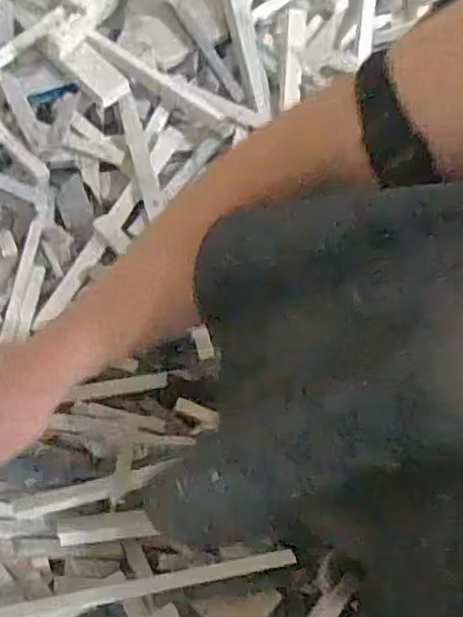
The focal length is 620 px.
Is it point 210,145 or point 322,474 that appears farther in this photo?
point 210,145

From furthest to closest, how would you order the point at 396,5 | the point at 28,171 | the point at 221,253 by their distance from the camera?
1. the point at 396,5
2. the point at 28,171
3. the point at 221,253

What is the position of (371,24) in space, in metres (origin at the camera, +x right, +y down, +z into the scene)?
(0.157, -0.321, 0.825)

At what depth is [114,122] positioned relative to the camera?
2.260 feet

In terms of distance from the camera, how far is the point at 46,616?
45.1 centimetres

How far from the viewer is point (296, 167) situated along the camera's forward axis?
0.334 m

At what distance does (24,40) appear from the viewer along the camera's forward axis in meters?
0.664

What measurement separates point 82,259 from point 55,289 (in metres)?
0.041

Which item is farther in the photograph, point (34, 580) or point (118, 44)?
point (118, 44)

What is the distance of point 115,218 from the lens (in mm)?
645

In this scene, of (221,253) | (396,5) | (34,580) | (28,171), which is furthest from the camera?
(396,5)

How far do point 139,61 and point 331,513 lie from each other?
504 mm

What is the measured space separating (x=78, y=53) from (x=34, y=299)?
0.259 meters

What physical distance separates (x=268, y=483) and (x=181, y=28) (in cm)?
49.6

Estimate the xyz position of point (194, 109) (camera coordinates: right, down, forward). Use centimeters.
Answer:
(-4.4, -20.8, 71.7)

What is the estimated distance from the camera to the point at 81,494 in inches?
19.98

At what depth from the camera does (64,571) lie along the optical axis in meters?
0.497

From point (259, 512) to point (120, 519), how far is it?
0.399 feet

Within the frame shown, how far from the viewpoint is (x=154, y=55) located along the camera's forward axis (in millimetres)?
719

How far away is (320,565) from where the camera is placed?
0.517m

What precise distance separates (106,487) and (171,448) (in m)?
0.067

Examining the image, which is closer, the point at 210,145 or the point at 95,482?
the point at 95,482

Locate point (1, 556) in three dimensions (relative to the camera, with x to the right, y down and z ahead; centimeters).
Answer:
(-19.7, 21.3, 48.8)
